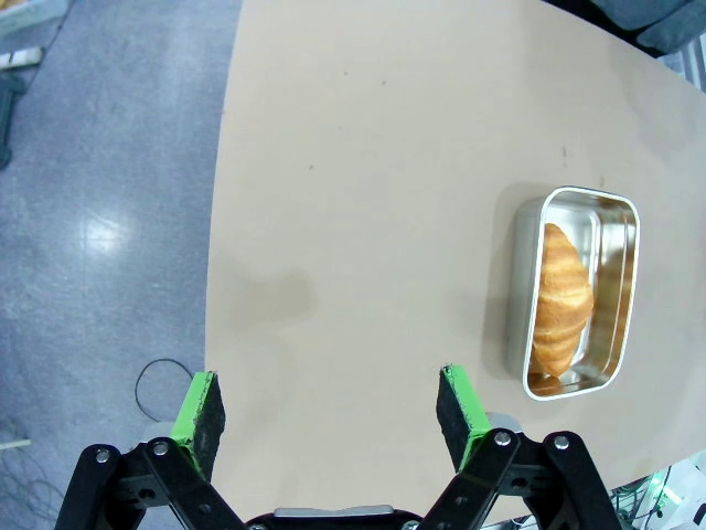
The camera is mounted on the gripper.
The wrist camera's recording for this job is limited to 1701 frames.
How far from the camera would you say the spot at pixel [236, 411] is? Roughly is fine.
0.34 m

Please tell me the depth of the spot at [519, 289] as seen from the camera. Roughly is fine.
0.34 m

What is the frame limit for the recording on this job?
The recording is limited to 1701 frames.

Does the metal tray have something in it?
Yes, there is something in the metal tray.

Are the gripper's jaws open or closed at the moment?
They are open.

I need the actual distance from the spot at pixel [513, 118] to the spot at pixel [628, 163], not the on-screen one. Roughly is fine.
0.16 m

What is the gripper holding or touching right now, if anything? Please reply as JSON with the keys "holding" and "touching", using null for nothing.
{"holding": null, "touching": null}

